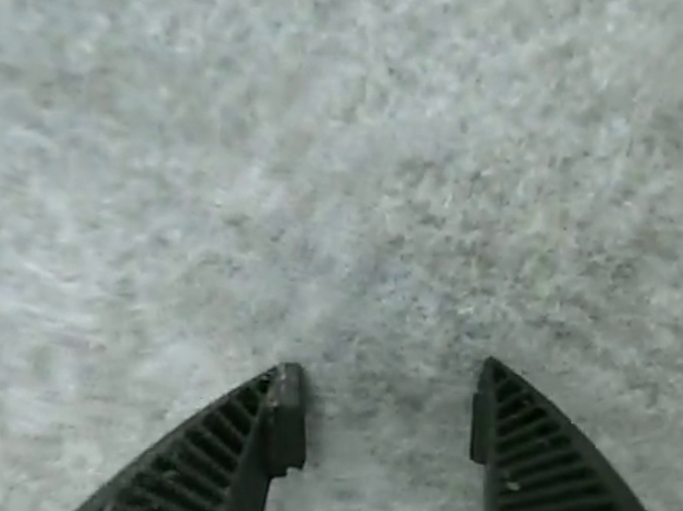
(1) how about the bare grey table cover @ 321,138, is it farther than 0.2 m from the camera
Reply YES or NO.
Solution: NO.
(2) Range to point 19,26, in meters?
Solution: Roughly 0.109 m from the viewpoint.
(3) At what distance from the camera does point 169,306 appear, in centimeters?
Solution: 11.8 cm, roughly.
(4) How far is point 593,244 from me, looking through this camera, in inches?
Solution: Looks like 4.6 in.
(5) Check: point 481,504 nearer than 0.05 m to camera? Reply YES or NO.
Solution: NO.
